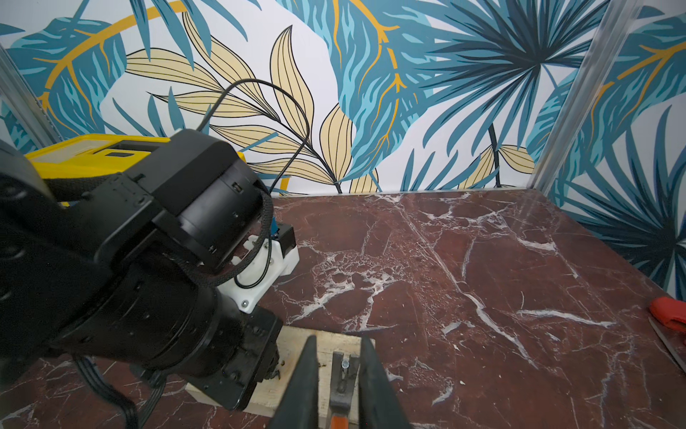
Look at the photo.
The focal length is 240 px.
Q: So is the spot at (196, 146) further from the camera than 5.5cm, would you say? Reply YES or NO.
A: YES.
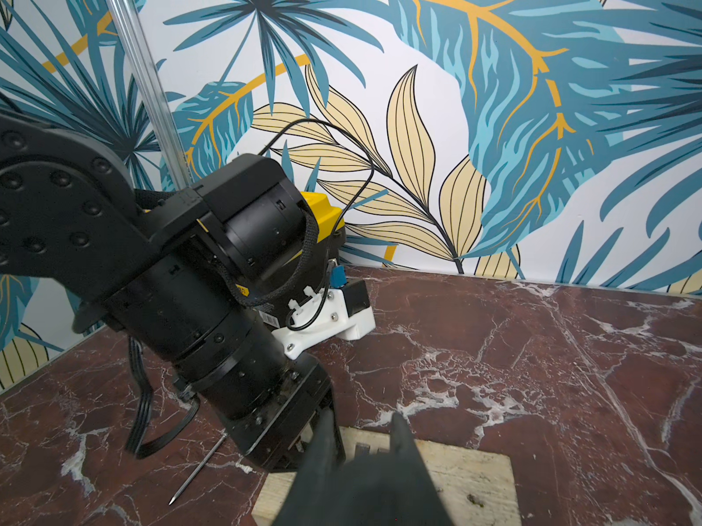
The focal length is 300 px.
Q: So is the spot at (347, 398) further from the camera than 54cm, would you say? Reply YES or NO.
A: NO.
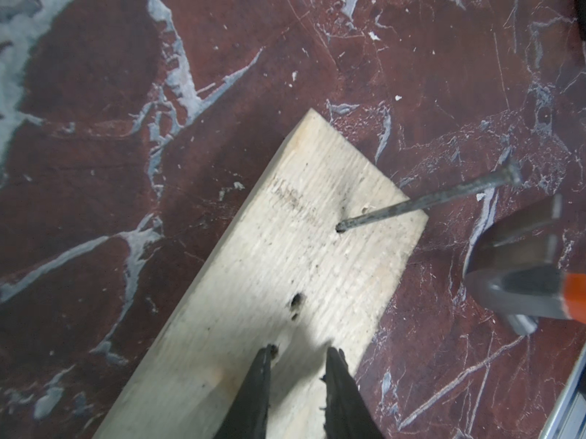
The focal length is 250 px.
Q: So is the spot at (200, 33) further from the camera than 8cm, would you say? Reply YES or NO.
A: YES.
